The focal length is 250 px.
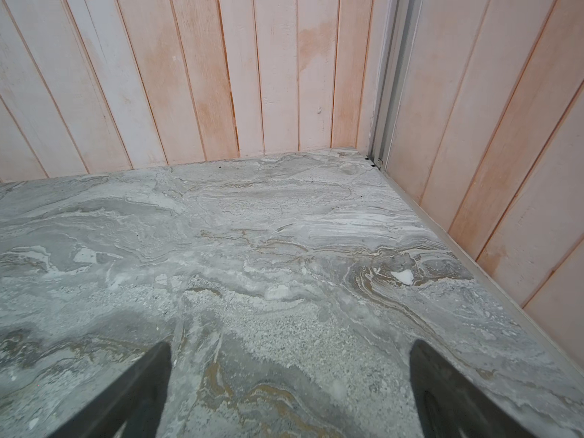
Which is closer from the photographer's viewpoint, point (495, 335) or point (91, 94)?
point (495, 335)

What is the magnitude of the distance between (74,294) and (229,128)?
32.5cm

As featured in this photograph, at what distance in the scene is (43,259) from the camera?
0.930ft

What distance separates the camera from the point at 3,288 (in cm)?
25.5

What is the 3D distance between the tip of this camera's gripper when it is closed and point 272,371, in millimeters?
113

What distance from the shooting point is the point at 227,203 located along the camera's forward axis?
1.185 ft

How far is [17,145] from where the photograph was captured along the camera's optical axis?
16.02 inches

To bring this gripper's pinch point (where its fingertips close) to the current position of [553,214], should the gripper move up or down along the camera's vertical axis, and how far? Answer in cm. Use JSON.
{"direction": "up", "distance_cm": 5.3}

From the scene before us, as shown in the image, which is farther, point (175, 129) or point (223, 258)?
point (175, 129)

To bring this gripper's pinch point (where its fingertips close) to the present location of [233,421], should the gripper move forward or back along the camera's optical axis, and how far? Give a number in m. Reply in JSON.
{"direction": "forward", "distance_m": 0.072}

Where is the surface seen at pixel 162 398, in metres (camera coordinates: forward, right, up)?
(0.088, -0.046, -0.060)

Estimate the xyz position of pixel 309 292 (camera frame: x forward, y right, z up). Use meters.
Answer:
(0.242, 0.017, -0.067)

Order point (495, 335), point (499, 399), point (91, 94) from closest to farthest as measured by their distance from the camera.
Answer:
1. point (499, 399)
2. point (495, 335)
3. point (91, 94)

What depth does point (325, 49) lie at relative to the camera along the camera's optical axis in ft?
1.356

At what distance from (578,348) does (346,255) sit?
0.218m

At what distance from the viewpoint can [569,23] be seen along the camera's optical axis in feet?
0.696

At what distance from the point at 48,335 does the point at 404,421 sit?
294 mm

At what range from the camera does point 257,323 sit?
0.220 metres

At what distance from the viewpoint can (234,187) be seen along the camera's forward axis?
1.292ft

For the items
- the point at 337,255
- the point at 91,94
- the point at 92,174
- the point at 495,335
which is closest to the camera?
the point at 495,335

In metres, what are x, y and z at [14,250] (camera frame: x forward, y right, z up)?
(0.297, -0.341, -0.036)

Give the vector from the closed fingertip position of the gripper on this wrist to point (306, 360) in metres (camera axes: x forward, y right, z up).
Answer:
(0.100, 0.013, -0.056)

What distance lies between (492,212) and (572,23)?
0.172m

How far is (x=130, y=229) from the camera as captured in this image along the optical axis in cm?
32.2

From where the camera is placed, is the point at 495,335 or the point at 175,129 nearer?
the point at 495,335

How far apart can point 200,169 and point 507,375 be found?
1.499 ft

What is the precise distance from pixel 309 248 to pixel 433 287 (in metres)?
0.130
